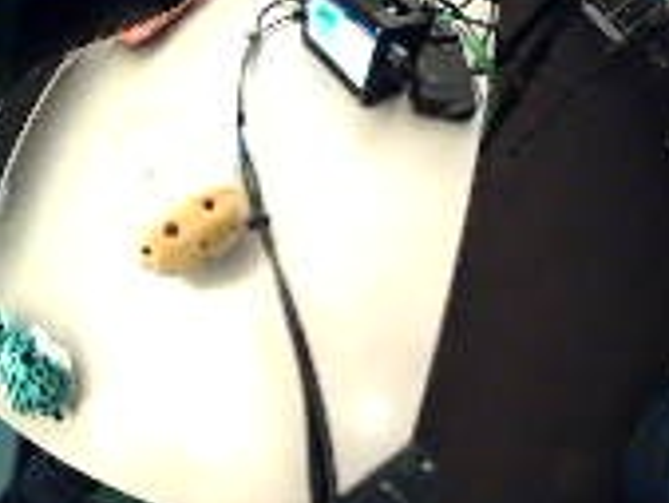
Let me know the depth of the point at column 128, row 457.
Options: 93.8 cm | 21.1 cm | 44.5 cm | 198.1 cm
21.1 cm

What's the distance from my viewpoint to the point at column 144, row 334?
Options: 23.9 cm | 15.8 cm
23.9 cm

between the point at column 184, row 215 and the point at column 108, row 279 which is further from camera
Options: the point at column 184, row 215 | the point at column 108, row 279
the point at column 108, row 279

